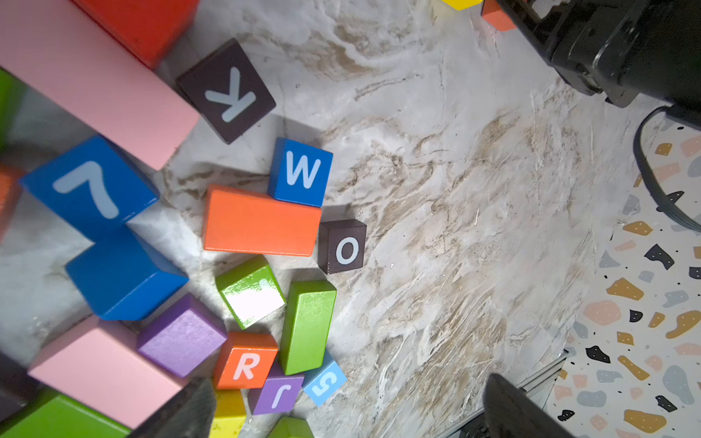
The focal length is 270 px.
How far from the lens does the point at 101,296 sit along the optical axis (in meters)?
0.114

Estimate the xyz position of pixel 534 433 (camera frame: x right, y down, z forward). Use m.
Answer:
(0.047, 0.051, 0.066)

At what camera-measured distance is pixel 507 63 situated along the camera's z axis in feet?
0.774

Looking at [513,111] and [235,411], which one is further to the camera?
[513,111]

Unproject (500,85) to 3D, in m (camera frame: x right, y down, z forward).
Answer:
(0.128, -0.106, 0.239)

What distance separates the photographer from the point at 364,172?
0.617 feet

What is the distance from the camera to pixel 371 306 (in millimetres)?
228

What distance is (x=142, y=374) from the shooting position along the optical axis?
0.428ft

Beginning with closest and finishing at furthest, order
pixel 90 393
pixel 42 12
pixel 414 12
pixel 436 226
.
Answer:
1. pixel 42 12
2. pixel 90 393
3. pixel 414 12
4. pixel 436 226

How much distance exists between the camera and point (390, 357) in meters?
0.263

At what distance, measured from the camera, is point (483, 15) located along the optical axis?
0.203m

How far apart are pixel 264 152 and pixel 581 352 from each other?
817 mm

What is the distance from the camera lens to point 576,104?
31.7cm

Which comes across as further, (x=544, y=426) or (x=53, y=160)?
(x=53, y=160)

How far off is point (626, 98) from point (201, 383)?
0.270m

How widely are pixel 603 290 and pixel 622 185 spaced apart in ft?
0.780

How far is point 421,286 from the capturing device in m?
0.258

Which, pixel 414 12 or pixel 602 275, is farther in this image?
pixel 602 275

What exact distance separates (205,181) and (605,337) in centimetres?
81.9

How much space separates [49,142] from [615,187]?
0.681 metres

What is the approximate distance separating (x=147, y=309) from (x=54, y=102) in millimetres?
89

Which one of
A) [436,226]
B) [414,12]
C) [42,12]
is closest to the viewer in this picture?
[42,12]

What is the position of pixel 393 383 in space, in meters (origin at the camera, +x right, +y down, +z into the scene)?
(0.046, 0.163, 0.278)
